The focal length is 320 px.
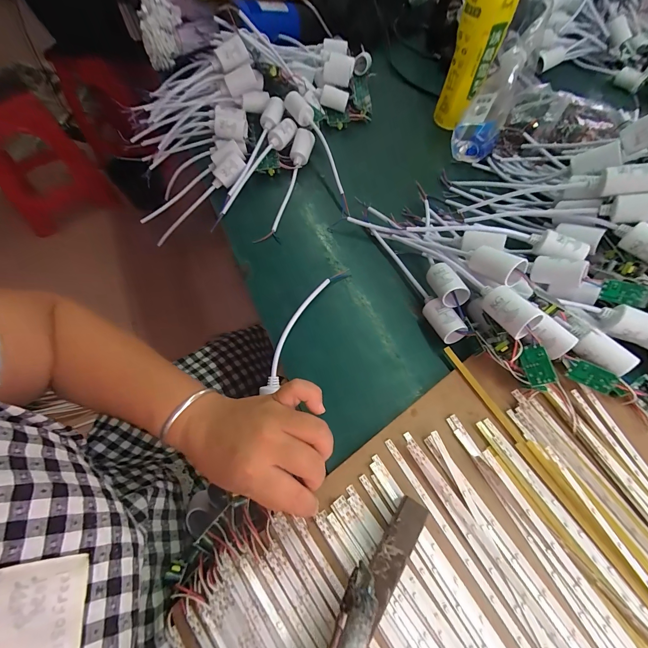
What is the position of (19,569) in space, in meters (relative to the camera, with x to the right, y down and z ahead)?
(-0.158, 0.128, 0.162)

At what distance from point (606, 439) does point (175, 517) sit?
0.40 metres

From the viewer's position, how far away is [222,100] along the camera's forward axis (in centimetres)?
51.1

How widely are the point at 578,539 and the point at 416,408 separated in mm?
149

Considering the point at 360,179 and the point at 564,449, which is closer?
the point at 564,449

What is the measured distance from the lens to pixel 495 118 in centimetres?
47.8

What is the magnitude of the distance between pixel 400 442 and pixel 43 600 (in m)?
0.25

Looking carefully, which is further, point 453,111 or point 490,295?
point 453,111

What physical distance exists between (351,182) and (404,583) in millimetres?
607

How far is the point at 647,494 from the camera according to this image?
0.26 m

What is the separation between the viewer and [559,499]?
0.840 ft

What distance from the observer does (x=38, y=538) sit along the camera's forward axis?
0.17 meters

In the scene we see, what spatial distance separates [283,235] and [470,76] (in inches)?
14.31

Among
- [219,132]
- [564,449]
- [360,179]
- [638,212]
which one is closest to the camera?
[564,449]

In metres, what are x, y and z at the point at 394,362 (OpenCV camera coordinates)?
(0.073, 0.040, 0.325)

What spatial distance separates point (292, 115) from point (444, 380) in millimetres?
473

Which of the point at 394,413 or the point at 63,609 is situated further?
the point at 394,413

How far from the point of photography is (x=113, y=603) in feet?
0.60

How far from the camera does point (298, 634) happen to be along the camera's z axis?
8.79 inches

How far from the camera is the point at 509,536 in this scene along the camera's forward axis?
0.807 ft

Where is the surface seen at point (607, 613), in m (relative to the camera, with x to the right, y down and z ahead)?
(0.198, 0.202, 0.220)

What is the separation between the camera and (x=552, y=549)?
0.24 meters

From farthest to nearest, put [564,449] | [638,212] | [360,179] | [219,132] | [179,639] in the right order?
[360,179] → [219,132] → [638,212] → [564,449] → [179,639]
